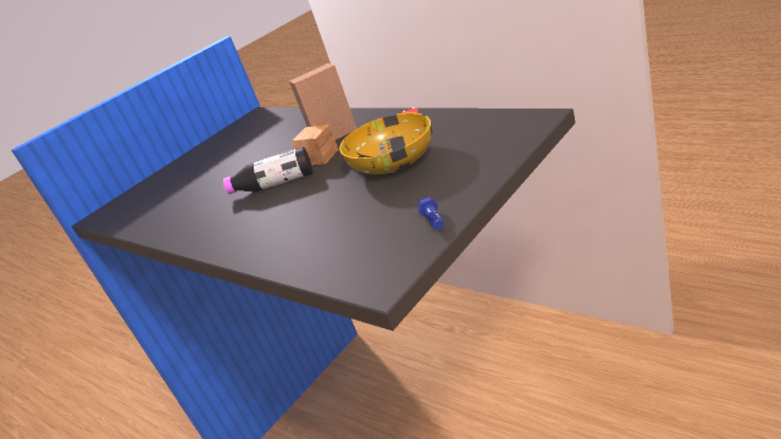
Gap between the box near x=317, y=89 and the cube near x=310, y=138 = 15 millimetres
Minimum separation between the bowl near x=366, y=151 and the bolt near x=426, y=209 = 125 millimetres
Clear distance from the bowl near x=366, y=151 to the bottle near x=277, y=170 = 74 millimetres
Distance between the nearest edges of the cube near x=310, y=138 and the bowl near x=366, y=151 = 68 millimetres
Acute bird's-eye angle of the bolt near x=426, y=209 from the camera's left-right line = 77 deg
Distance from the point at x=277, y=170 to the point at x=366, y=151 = 160 millimetres
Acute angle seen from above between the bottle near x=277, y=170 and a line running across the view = 6 deg
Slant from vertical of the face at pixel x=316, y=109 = 0 deg
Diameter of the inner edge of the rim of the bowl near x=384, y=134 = 153 millimetres
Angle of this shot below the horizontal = 29 deg
